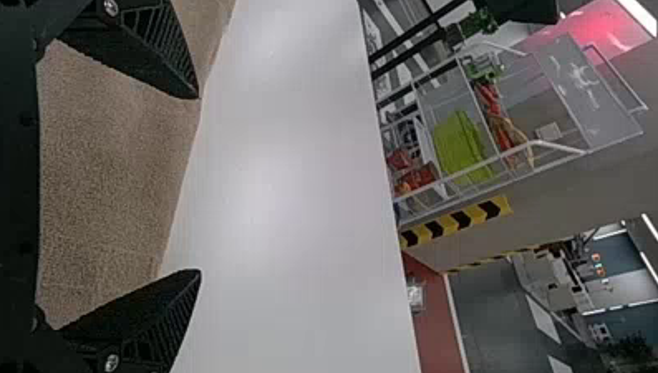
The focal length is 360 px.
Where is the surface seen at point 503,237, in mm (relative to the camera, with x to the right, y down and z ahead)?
(1235, 365, 2508)

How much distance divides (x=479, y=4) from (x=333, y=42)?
1695 mm

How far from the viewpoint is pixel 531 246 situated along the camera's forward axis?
2622mm

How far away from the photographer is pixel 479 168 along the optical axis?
1.69 m

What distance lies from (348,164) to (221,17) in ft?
0.94

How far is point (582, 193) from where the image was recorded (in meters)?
2.08

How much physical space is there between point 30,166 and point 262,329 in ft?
0.86

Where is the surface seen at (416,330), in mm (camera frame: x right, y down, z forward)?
(605, 992, 2459)

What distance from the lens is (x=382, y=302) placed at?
1.647 feet

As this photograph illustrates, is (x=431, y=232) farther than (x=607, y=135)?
Yes

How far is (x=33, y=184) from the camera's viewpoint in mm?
105

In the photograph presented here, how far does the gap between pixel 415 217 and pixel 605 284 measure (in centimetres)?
993.2

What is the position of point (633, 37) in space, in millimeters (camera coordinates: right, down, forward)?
(2089, -1022, 2366)

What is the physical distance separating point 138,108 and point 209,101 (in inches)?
4.34

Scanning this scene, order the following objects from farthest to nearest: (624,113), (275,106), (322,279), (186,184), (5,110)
(624,113), (275,106), (322,279), (186,184), (5,110)

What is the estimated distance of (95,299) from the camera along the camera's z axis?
21.9cm

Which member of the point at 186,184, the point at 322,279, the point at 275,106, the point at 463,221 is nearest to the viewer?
the point at 186,184

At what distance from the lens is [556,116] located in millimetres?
2191

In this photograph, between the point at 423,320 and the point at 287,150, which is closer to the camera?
the point at 287,150

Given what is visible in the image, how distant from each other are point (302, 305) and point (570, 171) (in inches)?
85.03

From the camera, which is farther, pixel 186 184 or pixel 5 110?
pixel 186 184

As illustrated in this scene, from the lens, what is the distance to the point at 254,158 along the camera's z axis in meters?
0.41

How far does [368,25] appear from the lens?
442.8cm
